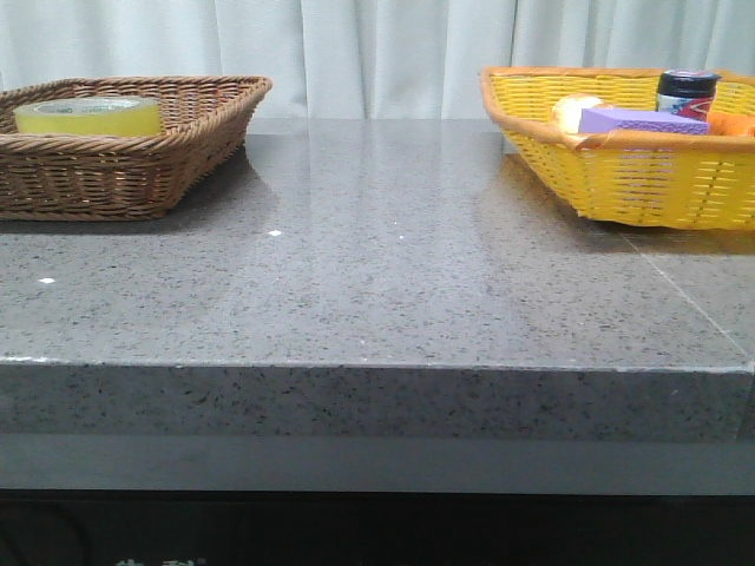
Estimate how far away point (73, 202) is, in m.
0.400
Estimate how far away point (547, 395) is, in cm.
25.4
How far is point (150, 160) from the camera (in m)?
0.370
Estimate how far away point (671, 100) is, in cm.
53.1
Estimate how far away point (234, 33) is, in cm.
79.0
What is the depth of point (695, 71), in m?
0.836
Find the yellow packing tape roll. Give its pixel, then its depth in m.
(83, 116), 0.525 m
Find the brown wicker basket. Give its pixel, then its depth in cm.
(44, 177), 38.1 cm
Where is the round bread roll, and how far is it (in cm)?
(566, 113), 58.6 cm
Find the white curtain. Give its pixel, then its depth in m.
(320, 59), 0.798 m
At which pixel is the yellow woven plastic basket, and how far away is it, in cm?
(668, 181), 34.2 cm
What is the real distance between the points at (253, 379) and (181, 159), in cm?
19.4
